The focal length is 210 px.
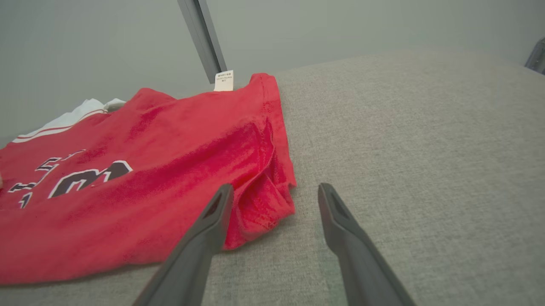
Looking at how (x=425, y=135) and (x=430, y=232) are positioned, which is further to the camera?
(x=425, y=135)

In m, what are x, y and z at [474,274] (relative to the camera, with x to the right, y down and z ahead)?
(0.098, 0.050, 0.095)

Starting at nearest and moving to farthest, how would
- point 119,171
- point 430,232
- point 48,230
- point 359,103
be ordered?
point 430,232 → point 48,230 → point 119,171 → point 359,103

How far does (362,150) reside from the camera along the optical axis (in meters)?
0.158

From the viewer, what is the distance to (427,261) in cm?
10.2

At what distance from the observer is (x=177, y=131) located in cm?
20.6

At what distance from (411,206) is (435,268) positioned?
35 millimetres

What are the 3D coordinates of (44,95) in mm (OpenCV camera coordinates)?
(-726, -240, 648)

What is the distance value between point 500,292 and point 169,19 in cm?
72.2

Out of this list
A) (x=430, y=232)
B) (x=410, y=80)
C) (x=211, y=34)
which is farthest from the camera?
(x=211, y=34)

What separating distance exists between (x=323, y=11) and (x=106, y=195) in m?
0.619

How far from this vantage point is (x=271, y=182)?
0.411ft

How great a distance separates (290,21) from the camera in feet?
1.769

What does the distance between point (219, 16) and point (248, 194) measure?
584mm

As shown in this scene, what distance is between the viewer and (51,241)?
130 millimetres

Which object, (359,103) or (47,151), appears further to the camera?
(47,151)

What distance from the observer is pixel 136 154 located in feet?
0.633

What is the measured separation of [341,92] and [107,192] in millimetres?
232

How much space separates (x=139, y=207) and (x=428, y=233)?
0.172m

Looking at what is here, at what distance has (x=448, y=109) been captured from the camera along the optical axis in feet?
0.588

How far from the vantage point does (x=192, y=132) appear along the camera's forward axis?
20.1cm

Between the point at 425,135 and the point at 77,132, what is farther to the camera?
the point at 77,132

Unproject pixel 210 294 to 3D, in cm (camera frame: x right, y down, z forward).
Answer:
(-3.1, 6.4, 10.8)
